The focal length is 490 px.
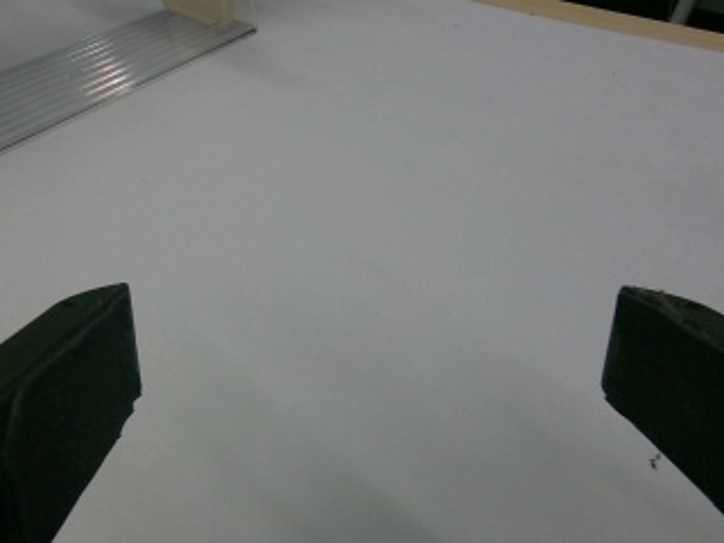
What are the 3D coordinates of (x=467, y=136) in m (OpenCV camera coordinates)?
(0.055, -0.071, 0.262)

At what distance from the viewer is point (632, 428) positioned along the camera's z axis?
15.6 cm

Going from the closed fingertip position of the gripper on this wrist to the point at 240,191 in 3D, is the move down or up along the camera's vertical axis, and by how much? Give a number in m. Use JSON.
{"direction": "up", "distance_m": 0.045}

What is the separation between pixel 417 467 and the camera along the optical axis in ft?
0.482

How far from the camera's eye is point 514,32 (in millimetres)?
349

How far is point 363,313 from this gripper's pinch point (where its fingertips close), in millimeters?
73

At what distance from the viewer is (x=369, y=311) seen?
0.608 feet

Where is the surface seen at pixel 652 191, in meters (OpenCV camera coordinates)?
(0.131, -0.037, 0.232)

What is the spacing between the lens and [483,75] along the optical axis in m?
0.308

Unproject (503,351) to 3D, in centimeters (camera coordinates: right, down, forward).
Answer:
(4.8, 2.8, 17.4)

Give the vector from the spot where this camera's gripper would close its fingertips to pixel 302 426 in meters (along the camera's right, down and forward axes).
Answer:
(-0.019, 0.043, 0.042)

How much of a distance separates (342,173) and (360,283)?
72 mm

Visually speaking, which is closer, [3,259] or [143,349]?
[143,349]

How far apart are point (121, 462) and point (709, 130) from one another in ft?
1.011

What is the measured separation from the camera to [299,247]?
207 millimetres

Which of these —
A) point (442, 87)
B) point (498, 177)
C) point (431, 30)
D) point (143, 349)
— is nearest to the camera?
point (143, 349)

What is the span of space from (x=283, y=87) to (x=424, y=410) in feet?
0.731

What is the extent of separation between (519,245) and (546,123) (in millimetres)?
98

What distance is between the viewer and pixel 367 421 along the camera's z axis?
0.156 m

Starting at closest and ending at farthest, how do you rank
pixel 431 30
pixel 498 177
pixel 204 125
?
pixel 498 177 → pixel 204 125 → pixel 431 30

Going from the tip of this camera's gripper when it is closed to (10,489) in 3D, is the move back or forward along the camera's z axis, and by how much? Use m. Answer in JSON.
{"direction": "back", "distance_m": 0.058}

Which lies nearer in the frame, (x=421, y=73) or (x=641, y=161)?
(x=641, y=161)

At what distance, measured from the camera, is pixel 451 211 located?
22.3cm

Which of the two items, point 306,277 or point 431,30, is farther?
point 431,30

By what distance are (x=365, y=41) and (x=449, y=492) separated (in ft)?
0.990

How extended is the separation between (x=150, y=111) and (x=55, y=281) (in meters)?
0.133

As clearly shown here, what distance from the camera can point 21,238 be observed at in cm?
21.0
